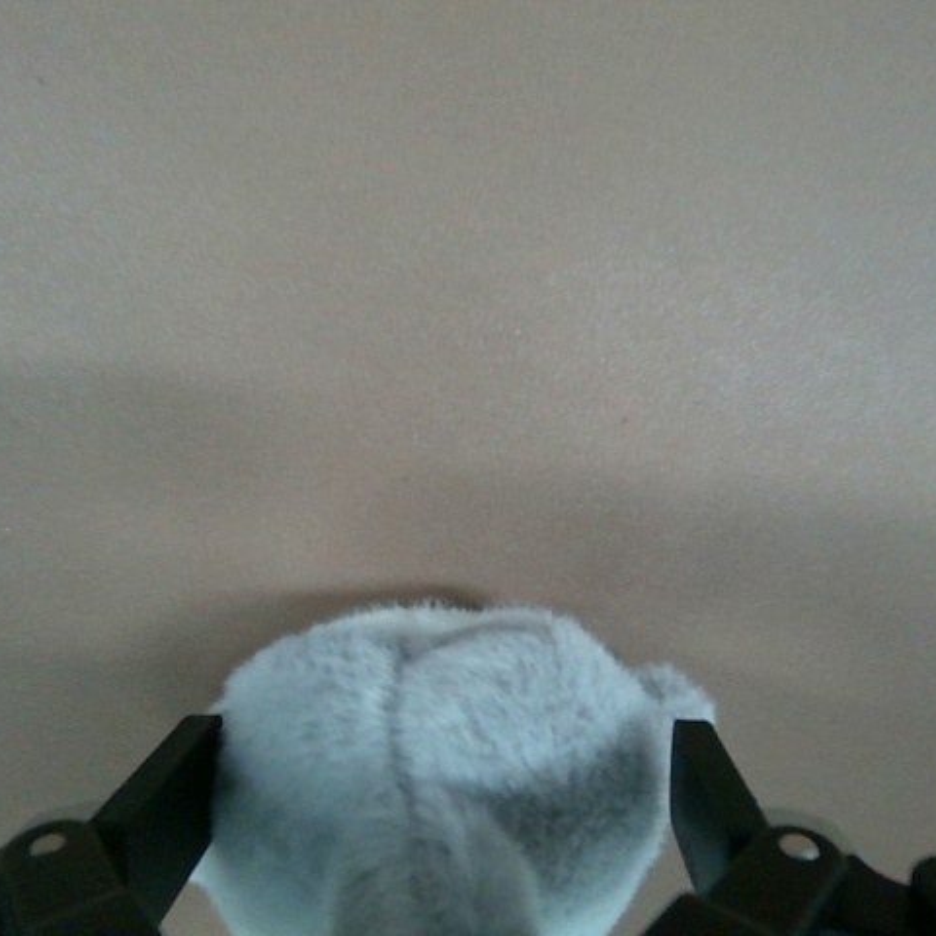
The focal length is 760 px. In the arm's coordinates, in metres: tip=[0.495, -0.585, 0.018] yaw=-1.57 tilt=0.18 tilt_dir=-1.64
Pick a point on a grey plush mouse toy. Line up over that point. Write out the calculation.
Grey plush mouse toy: pixel (439, 771)
Spot straight below the gripper: (448, 762)
Gap right in the picture ~ -0.005 m
Gap up in the picture ~ 0.017 m
Picture right, in the arm's axes = (cos(yaw), sin(yaw)) = (cos(-1.57), sin(-1.57)) = (0.001, -1.000)
Picture up, in the arm's axes = (-sin(yaw), cos(yaw)) = (1.000, 0.001)
Move = gap right * picture right + gap up * picture up = -0.005 * (0.001, -1.000) + 0.017 * (1.000, 0.001) = (0.017, 0.005) m
New position = tip + move = (0.495, -0.585) + (0.017, 0.005) = (0.512, -0.580) m
Length of the move = sqrt(0.017**2 + 0.005**2) = 0.018 m
Lined up before the move (within 0.02 m)? 0.018 < 0.02, so yes
